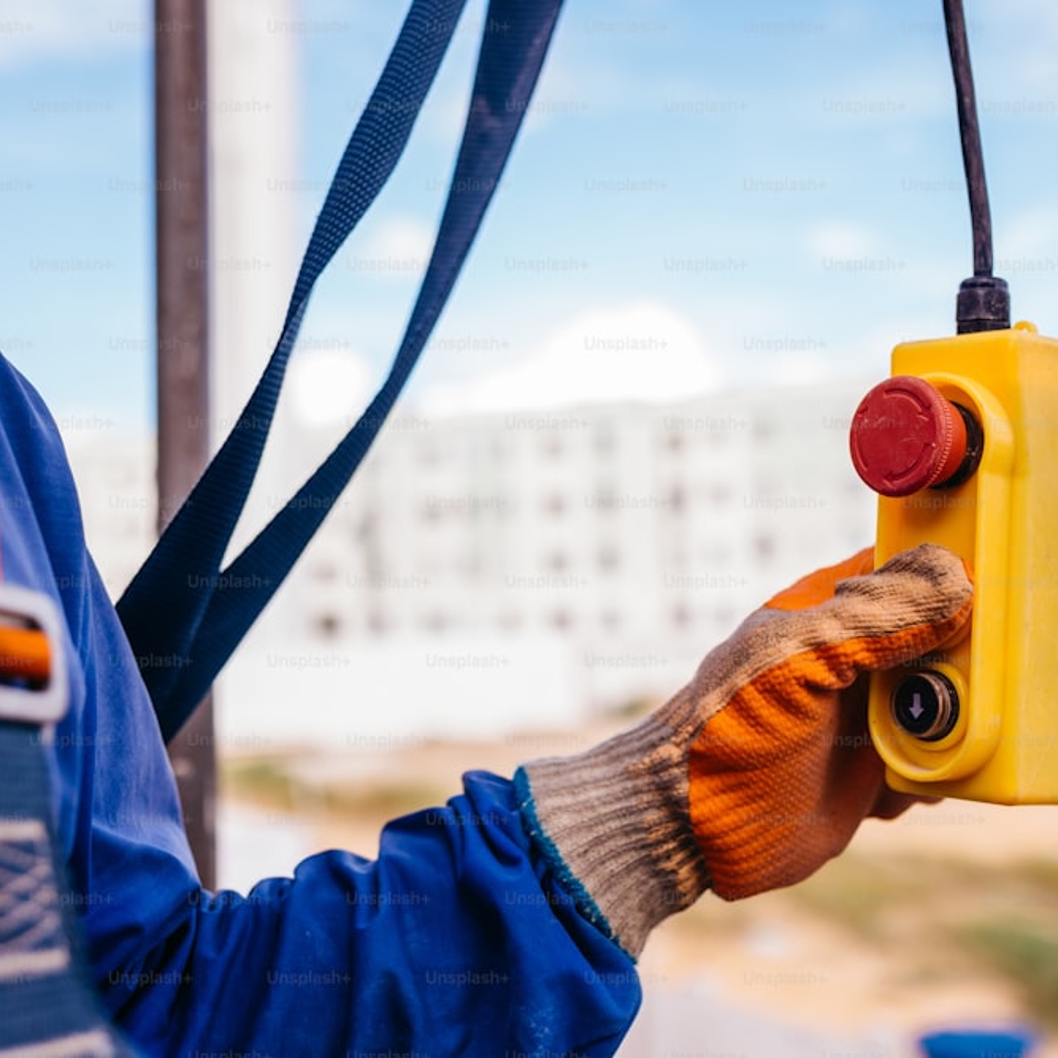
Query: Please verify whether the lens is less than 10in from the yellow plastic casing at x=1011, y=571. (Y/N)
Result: N
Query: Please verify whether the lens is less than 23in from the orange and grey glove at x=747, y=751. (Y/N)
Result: N
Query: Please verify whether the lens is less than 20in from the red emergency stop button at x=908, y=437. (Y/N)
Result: N
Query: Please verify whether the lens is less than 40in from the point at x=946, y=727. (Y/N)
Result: Y
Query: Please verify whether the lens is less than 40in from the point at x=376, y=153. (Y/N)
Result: Y
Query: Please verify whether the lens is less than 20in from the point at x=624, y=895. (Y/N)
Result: N
